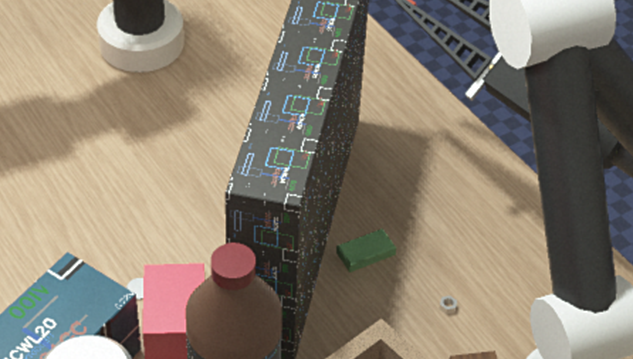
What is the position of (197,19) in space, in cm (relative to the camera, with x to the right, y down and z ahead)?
(-11.8, -16.0, 133.6)

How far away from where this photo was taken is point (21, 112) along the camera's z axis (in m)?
1.24

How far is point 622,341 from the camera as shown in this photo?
3.114 feet

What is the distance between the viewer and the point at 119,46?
4.123 feet

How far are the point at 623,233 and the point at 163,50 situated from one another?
985 mm

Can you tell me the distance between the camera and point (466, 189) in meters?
1.19

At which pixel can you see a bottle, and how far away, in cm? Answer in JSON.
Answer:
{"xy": [232, 342], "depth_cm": 91.1}

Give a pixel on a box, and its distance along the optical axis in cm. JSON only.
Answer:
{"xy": [39, 328], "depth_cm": 98.6}

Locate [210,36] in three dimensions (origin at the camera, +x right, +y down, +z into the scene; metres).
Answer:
(-0.104, -0.141, 1.319)

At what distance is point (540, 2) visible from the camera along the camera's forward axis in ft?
2.86

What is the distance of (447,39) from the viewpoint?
3.632 feet

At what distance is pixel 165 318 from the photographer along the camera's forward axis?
1.02 meters

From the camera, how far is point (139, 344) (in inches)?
41.62
